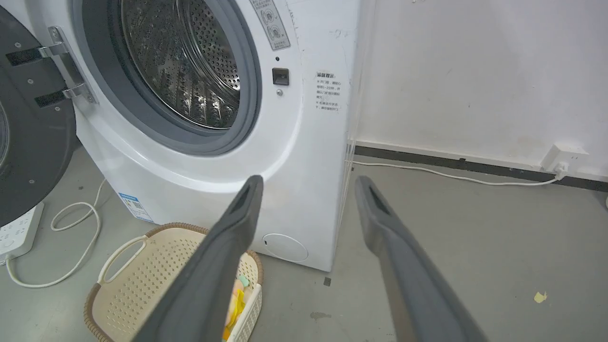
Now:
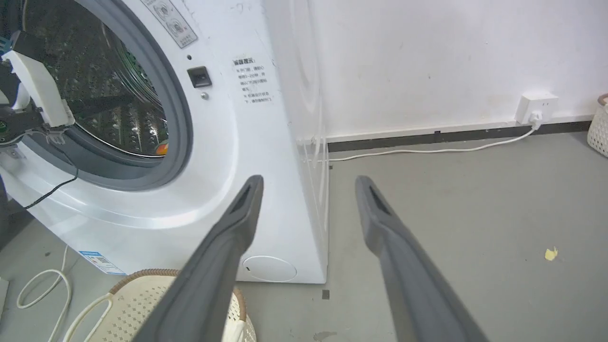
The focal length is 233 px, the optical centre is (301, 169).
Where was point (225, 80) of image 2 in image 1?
[303, 85]
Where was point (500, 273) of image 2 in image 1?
[488, 302]
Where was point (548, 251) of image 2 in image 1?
[538, 294]
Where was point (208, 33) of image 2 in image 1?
[303, 46]
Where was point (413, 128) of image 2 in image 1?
[441, 150]
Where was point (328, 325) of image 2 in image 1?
[324, 308]
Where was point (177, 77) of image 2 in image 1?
[261, 71]
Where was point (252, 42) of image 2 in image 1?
[338, 62]
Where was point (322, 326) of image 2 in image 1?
[319, 307]
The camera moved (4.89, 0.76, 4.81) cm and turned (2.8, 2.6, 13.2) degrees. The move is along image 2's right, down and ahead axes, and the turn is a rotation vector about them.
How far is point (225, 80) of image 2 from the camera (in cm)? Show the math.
In image 1: (303, 85)
Lens distortion: small
Corrected for the turn = (303, 85) rotated by (-2.8, -2.6, -13.2) degrees = (275, 100)
Parallax in x = 275 − 225 = 50 px
Pixels from centre = 275 − 301 = -26 px
Depth = (focal length × move right − pixels from centre × move ahead) ÷ parallax = (233 × 4.89 − (-26) × 4.81) ÷ 50 = (1139.37 − (-125.06)) ÷ 50 = 1264.43 ÷ 50 = 25.3 cm
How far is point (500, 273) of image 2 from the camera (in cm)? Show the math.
In image 1: (488, 302)
Lens distortion: too large to triangulate
Depth ≈ 48.1 cm
